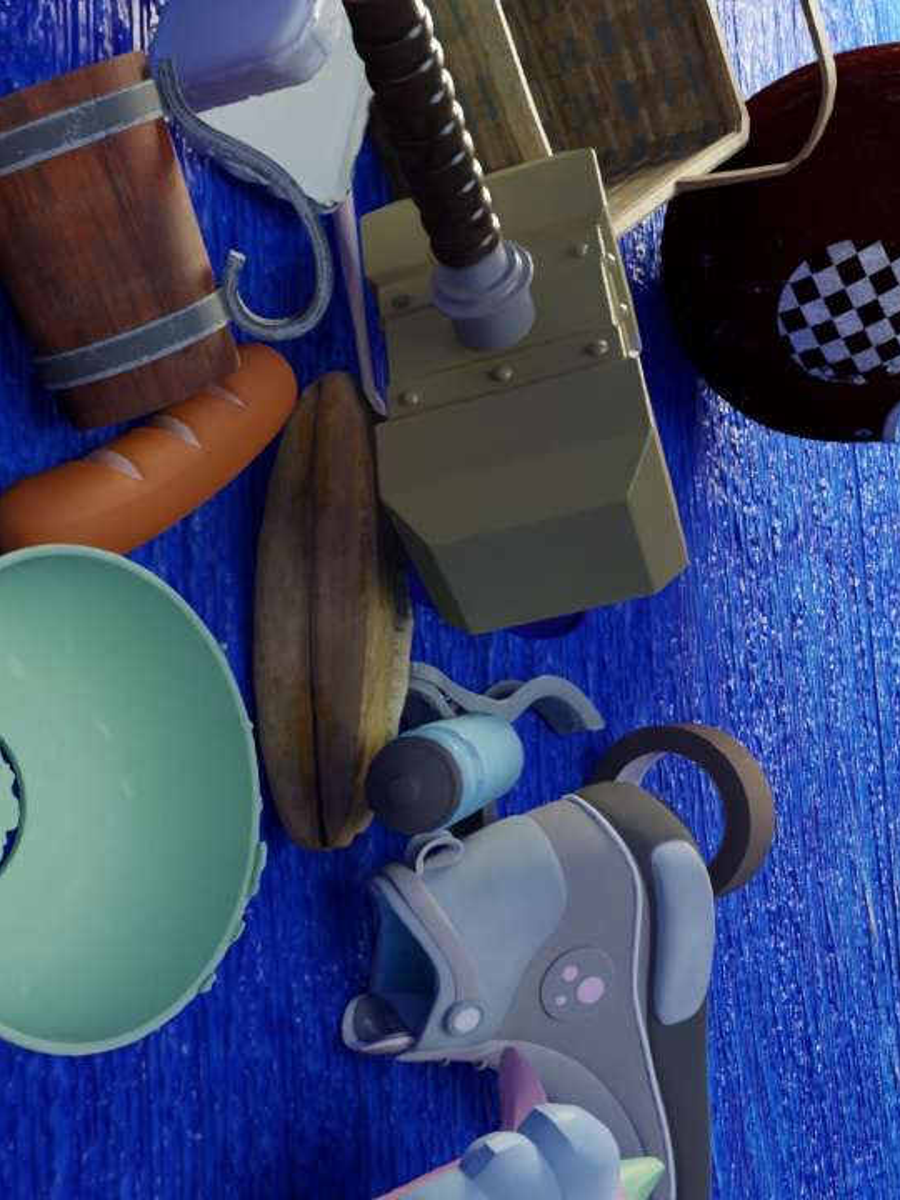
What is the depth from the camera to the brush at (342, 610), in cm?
62.6
